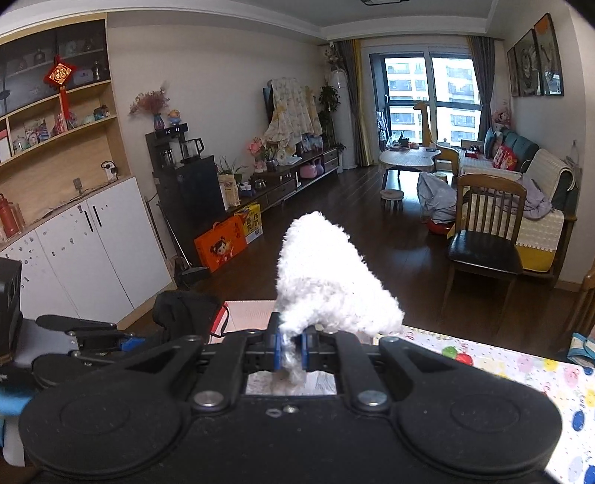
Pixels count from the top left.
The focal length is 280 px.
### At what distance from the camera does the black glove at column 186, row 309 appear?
0.24m

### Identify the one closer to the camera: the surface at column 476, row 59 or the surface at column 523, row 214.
The surface at column 523, row 214

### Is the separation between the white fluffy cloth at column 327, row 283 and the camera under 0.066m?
No

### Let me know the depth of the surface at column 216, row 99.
2.42m

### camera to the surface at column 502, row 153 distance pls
2.21m

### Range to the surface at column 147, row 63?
1.70m

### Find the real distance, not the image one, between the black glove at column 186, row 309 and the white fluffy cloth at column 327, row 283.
0.16m

